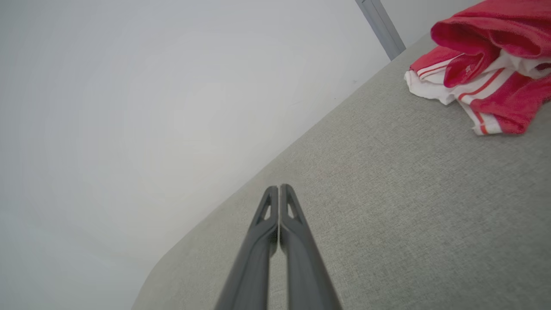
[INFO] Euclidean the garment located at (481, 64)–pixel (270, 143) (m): 0.45
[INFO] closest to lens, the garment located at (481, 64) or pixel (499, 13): pixel (499, 13)
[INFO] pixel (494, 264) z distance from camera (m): 0.13
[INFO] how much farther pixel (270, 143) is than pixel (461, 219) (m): 0.44
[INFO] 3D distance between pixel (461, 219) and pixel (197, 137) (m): 0.55
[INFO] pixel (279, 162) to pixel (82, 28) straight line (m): 0.51
